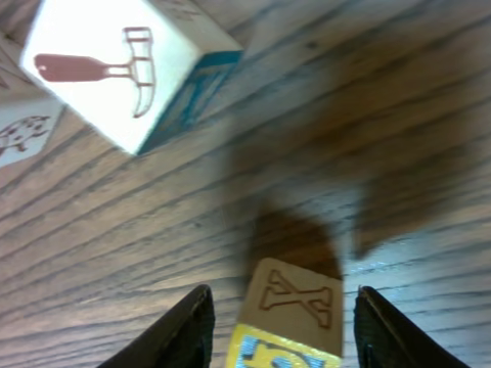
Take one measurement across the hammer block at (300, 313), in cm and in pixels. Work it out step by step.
Actual size ≈ 3.0 cm
Opposite edges: (240, 313), (342, 313)
Apparent size = 342 - 240 = 102 px
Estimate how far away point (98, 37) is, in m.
0.064
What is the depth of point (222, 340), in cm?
13.3
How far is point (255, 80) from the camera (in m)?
0.091
